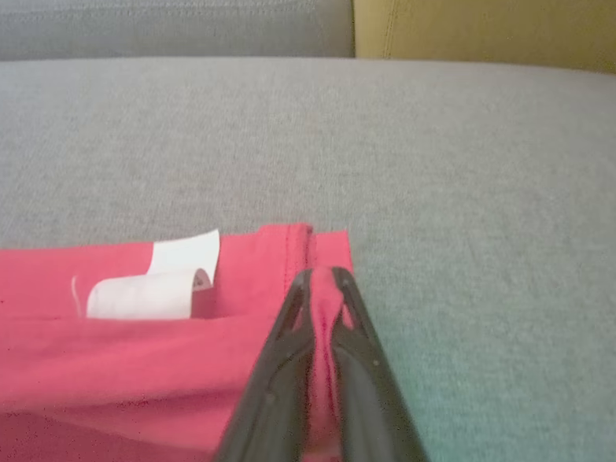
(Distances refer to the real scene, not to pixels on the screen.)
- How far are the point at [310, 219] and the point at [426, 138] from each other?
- A string stretched from the point at [310, 219] to the point at [426, 138] would measure 9.3 centimeters.
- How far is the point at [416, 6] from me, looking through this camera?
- The point at [416, 6] sits 35.2 centimeters from the camera.
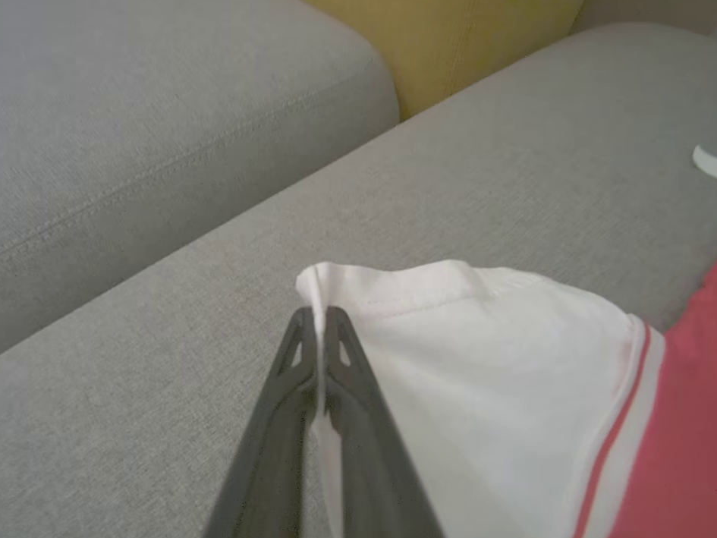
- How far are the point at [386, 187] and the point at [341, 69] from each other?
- A string stretched from the point at [386, 187] to the point at [341, 69] would measure 23.0 centimeters.
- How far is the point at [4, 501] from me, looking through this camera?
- The point at [4, 501] sits 12.8 centimeters from the camera.
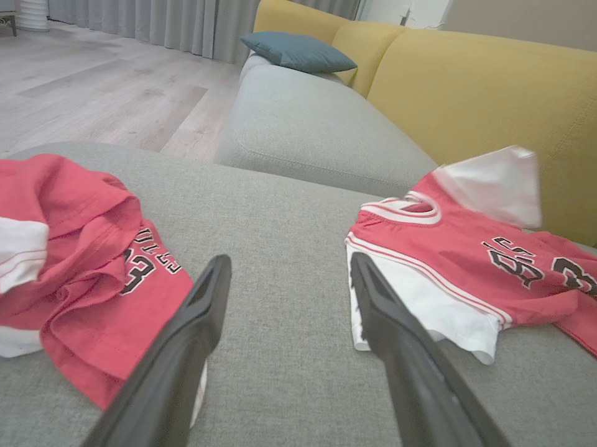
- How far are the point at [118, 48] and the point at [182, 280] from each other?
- A string stretched from the point at [118, 48] to the point at [182, 280] would measure 314.6 centimeters.
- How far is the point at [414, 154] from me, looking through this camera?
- The point at [414, 154] sits 77.3 centimeters from the camera.
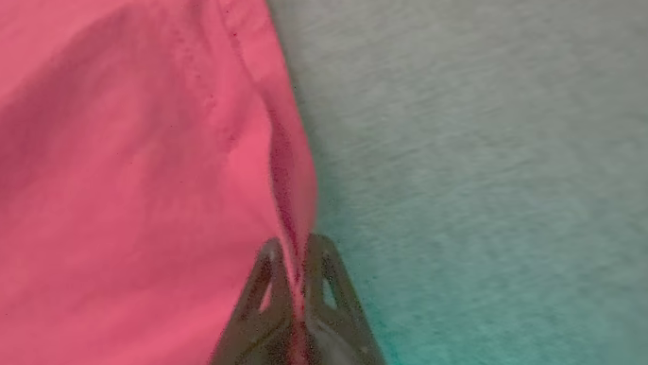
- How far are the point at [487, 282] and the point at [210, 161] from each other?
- A string stretched from the point at [487, 282] to the point at [210, 161] would measure 7.8 centimeters.
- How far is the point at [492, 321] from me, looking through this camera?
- The point at [492, 321] sits 11.1 centimeters from the camera.
